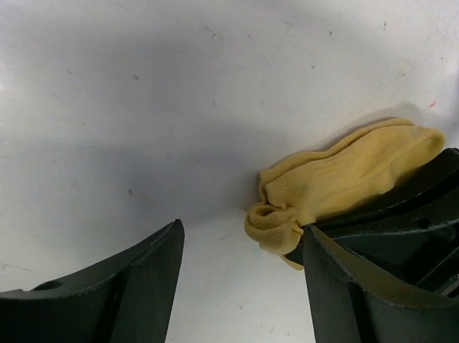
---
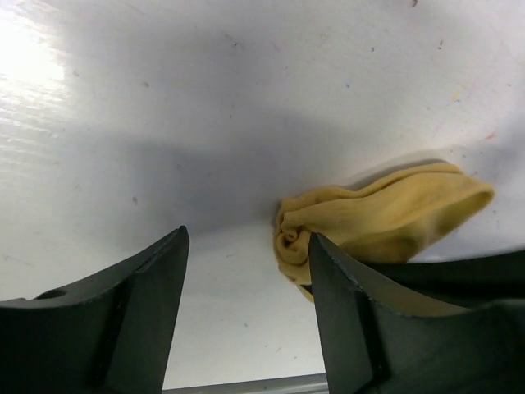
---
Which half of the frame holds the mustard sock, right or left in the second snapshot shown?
Right
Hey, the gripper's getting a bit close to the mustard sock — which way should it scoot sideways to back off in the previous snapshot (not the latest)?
Left
